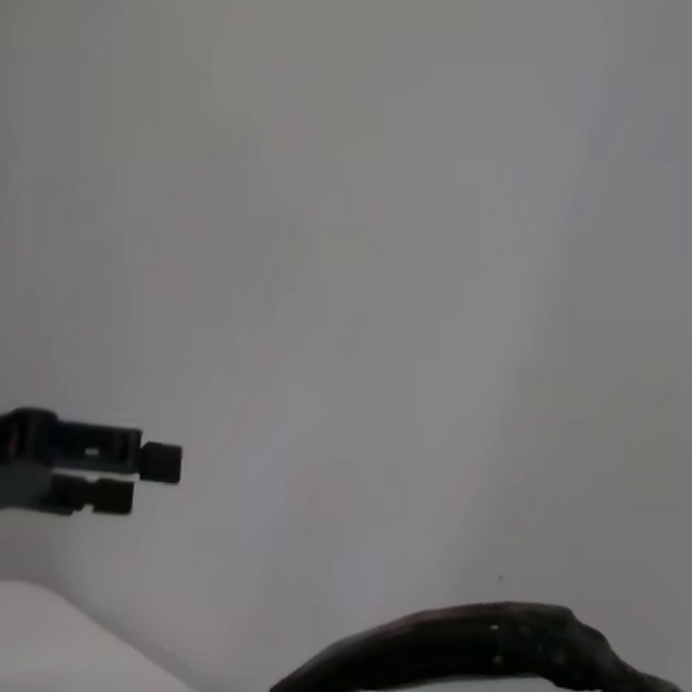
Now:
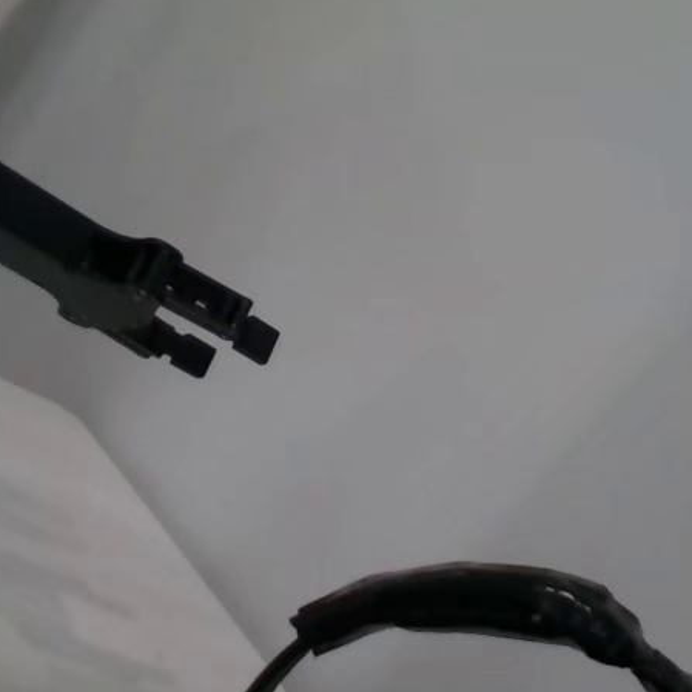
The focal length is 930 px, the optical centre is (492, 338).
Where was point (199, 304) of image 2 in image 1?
[90, 452]
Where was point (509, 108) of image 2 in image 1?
[335, 147]
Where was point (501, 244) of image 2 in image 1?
[373, 279]
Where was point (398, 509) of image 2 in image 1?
[366, 565]
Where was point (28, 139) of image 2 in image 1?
out of view
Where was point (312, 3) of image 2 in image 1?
[118, 109]
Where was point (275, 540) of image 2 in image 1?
[265, 637]
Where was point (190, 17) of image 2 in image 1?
[10, 162]
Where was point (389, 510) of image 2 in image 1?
[359, 570]
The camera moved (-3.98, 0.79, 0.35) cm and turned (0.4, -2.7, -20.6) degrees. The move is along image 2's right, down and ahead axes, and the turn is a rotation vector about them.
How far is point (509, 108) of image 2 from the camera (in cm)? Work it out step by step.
In image 1: (335, 147)
Lens distortion: small
With the camera's turn undone = (335, 147) rotated by (-0.4, 2.7, 20.6) degrees = (454, 120)
Disparity in x = 454 - 509 = -55 px
Pixels from centre = 454 - 492 = -38 px
Depth = (focal length · move right - pixels from centre · move ahead) / disparity = (930 · (-3.98) - (-38) · 0.35) / (-55) = (-3701.4 - (-13.3)) / (-55) = -3688.1 / (-55) = 67.1 cm
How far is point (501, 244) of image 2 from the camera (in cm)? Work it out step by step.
In image 1: (373, 279)
Lens distortion: small
With the camera's turn undone = (373, 279) rotated by (-0.4, 2.7, 20.6) degrees = (443, 255)
Disparity in x = 443 - 501 = -58 px
Pixels from centre = 443 - 492 = -49 px
Depth = (focal length · move right - pixels from centre · move ahead) / disparity = (930 · (-3.98) - (-49) · 0.35) / (-58) = (-3701.4 - (-17.15)) / (-58) = -3684.25 / (-58) = 63.5 cm
